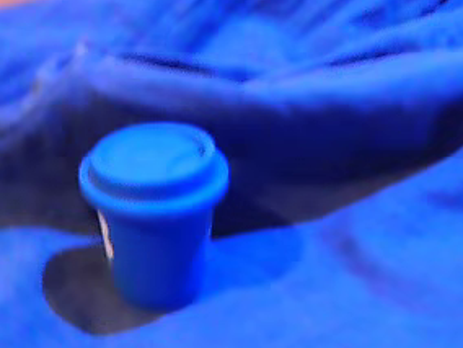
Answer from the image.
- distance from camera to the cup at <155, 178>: 169 mm
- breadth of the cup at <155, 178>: 32 mm
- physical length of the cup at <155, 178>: 47 mm
